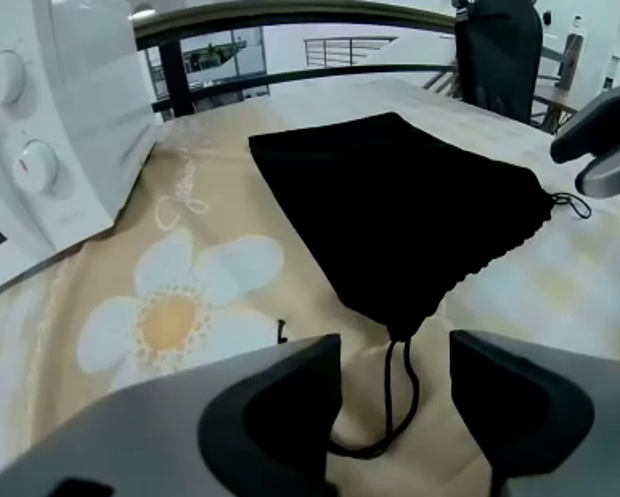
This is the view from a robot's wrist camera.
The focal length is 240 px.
depth reading for the spot at (289, 82) - 76 cm
depth reading for the spot at (400, 52) - 201 cm
depth reading for the spot at (432, 402) - 10 cm
depth reading for the spot at (262, 383) - 6 cm
depth reading for the spot at (347, 108) - 43 cm
